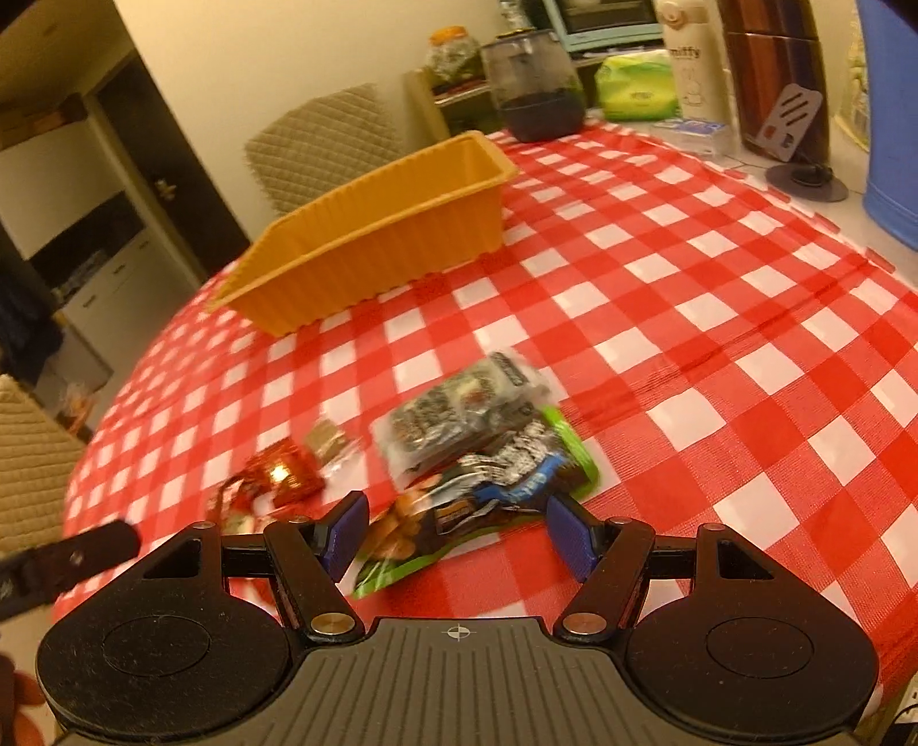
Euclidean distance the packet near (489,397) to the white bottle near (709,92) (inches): 18.7
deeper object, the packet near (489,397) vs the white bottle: white bottle
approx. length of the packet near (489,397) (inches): 3.2
